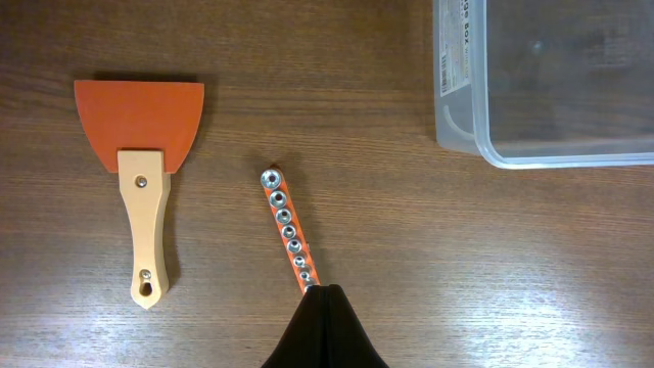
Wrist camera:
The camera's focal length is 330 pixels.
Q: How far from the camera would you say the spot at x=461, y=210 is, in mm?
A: Close to 288 mm.
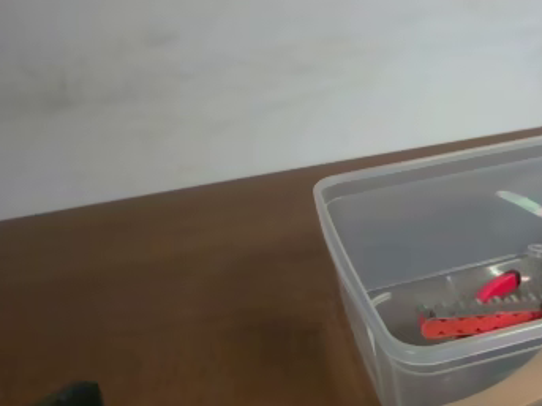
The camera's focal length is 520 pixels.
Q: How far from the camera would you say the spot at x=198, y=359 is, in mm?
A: Close to 367 mm.
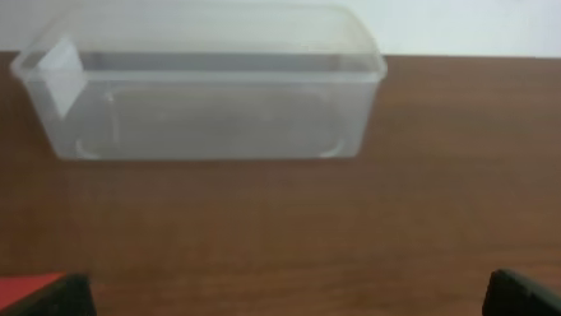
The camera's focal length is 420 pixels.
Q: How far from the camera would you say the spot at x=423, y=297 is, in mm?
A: Close to 294 mm.
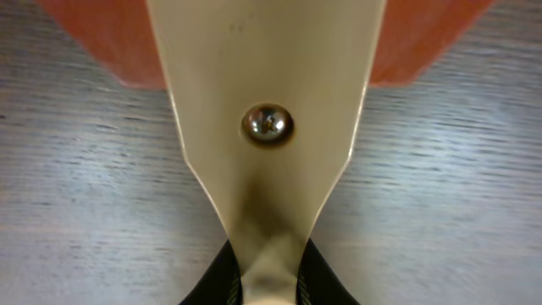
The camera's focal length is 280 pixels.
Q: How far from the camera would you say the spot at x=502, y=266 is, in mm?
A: Close to 110 mm.
